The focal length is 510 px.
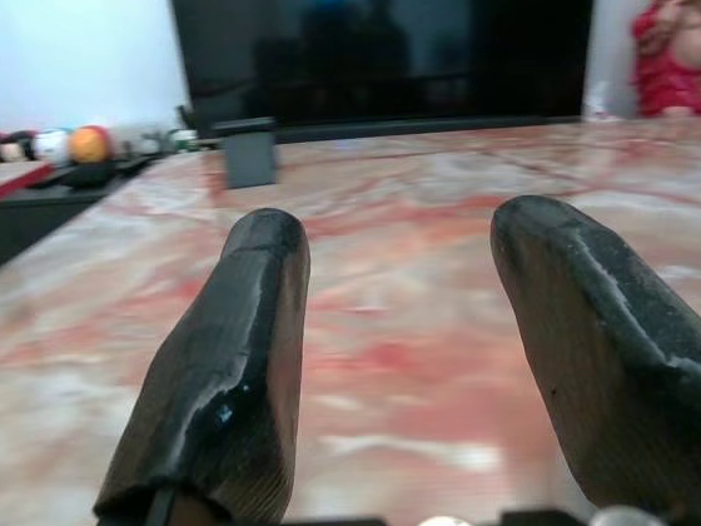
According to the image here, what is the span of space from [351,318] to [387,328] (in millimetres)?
27

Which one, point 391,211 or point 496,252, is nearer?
point 496,252

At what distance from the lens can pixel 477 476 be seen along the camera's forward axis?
214 mm

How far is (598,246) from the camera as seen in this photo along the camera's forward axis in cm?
7.2

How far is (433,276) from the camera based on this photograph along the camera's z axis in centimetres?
37.6

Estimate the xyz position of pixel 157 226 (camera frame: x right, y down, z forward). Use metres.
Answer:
(-0.205, -0.039, 0.537)

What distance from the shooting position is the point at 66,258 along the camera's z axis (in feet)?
1.561

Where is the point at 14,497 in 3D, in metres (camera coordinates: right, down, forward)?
(-0.148, 0.104, 0.227)

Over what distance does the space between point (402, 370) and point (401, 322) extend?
4.9cm

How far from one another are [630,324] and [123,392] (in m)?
0.284

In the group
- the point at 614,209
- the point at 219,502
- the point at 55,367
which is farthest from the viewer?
the point at 614,209

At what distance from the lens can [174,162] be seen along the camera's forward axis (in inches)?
31.86

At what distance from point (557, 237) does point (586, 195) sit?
479 millimetres

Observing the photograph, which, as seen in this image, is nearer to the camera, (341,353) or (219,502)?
(219,502)

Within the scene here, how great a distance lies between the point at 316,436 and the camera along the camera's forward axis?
24.3cm

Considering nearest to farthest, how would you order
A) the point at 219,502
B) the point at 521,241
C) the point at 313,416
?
the point at 219,502 < the point at 521,241 < the point at 313,416

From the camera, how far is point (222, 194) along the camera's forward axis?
0.625 metres

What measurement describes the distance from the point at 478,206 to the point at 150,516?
478 mm

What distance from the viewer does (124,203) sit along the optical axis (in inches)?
24.81

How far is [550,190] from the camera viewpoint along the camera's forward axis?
1.721 ft

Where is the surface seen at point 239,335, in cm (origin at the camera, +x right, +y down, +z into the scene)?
(-1.3, 0.9, 6.2)

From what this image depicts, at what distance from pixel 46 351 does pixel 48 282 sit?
0.396ft
